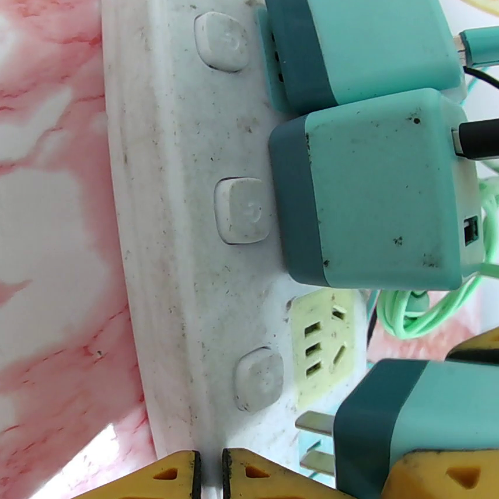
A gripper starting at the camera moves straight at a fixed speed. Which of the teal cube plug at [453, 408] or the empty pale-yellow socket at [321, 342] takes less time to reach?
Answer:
The teal cube plug.
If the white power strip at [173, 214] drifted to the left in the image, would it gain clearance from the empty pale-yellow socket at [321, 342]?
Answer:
Yes.
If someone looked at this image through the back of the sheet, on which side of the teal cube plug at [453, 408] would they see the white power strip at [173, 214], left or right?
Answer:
Right.
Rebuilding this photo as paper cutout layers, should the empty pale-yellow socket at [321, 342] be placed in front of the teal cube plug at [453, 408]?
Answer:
No.
